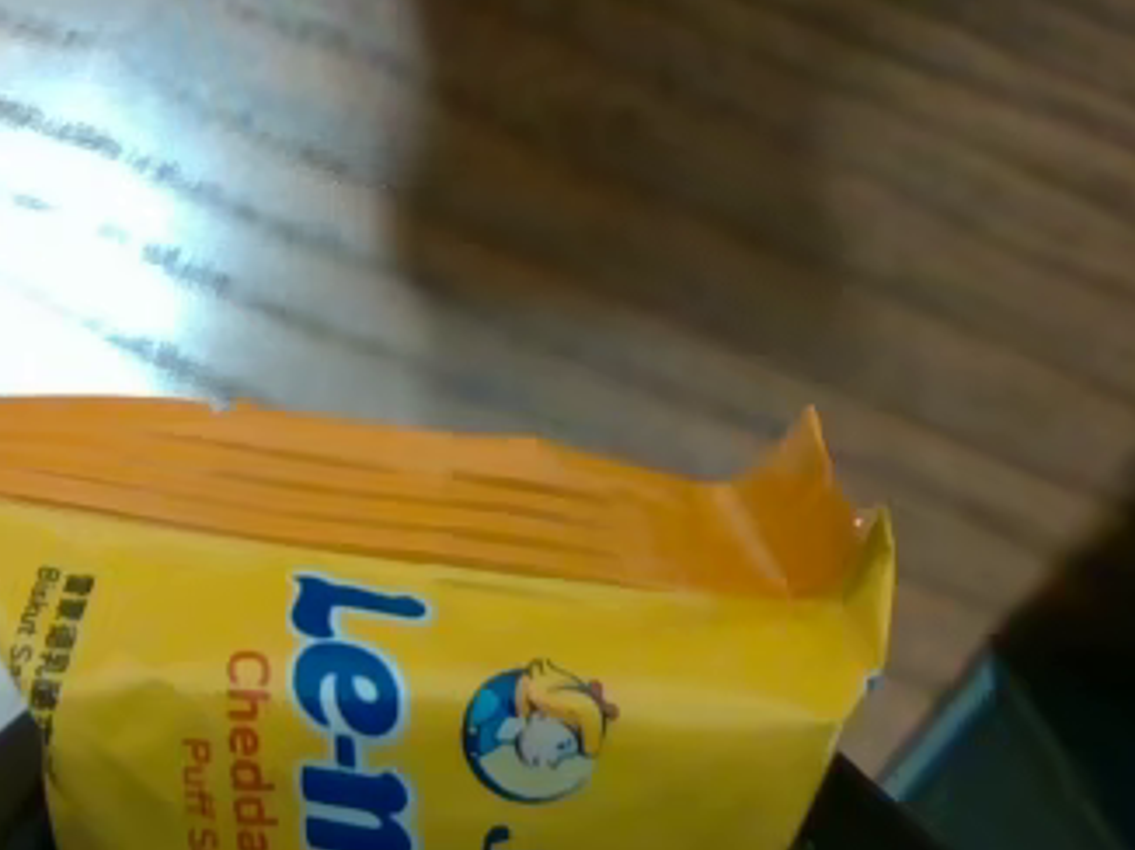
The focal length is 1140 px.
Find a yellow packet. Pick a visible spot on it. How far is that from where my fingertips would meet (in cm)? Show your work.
Where the fingertips would meet: at (394, 716), depth ≈ 9.5 cm
Yellow packet: at (447, 677), depth ≈ 6.5 cm
Ahead = object depth − fingertip depth = 6.5 − 9.5 = -3.0 cm
Right of the fingertips ≈ 0.3 cm
Down from the fingertips ≈ -1.3 cm
Straight-line distance = √(ahead² + right² + down²) = √((-3.0)² + 0.3² + (-1.3)²) = 3.3 cm
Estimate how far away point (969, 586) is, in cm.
14.8
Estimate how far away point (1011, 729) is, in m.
0.143
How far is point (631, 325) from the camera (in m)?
0.134
